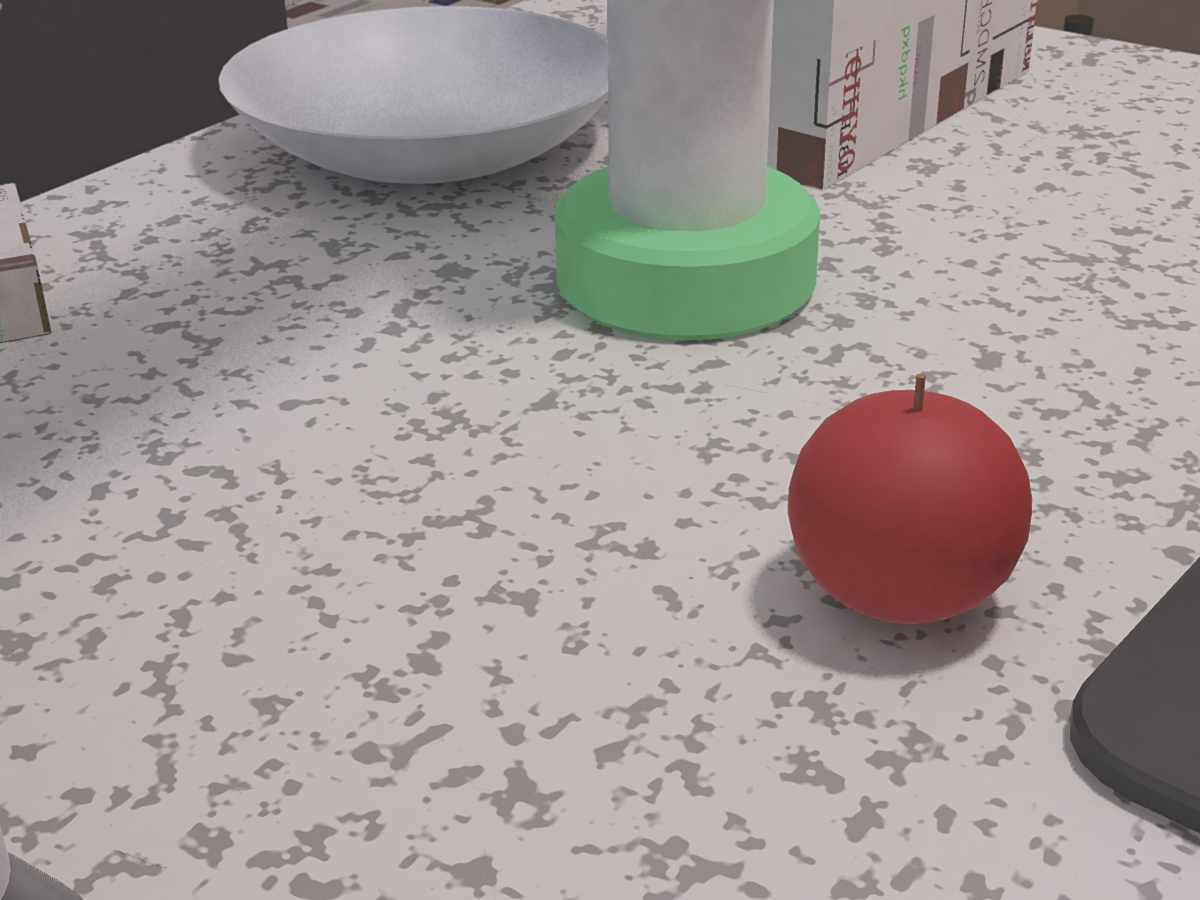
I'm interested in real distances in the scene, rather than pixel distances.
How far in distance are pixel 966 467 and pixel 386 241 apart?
12.77 inches

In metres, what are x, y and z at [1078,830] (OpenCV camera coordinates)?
(0.112, 0.089, 0.393)

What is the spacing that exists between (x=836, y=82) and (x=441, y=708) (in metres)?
0.373

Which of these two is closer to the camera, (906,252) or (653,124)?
(653,124)

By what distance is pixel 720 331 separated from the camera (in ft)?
1.971

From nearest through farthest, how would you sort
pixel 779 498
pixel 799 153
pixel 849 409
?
pixel 849 409 < pixel 779 498 < pixel 799 153

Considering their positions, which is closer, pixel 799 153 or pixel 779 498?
pixel 779 498

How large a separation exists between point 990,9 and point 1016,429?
0.318 metres

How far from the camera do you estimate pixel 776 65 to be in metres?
0.709

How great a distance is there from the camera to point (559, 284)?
63.2 centimetres

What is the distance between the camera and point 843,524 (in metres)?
0.433

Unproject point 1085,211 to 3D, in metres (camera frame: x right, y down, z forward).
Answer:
(0.202, -0.099, 0.699)

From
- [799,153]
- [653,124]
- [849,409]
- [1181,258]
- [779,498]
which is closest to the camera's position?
[849,409]

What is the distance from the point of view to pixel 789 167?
72.7cm

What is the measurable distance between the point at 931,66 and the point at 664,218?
0.226 m

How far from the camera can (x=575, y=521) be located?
1.663 feet

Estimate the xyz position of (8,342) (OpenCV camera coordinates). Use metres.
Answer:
(-0.215, -0.039, 0.612)

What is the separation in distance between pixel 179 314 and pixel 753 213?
8.53 inches

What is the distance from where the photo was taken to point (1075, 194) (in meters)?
0.714

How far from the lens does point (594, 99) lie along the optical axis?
710 millimetres

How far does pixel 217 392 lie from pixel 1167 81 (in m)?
0.512

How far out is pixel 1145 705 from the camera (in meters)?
0.415
